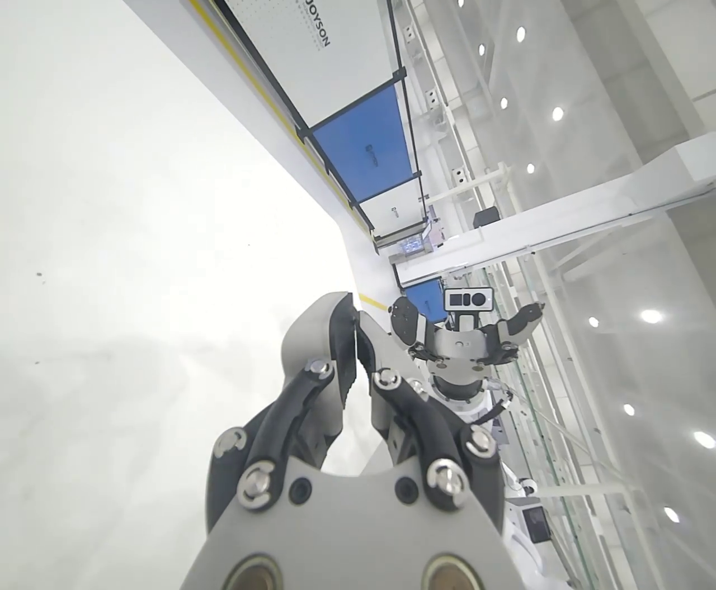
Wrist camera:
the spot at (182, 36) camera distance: 92.9 cm
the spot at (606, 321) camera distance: 322.8 cm
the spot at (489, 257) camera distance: 295.5 cm
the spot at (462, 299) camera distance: 33.9 cm
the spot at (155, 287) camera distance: 19.5 cm
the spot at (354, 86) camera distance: 142.9 cm
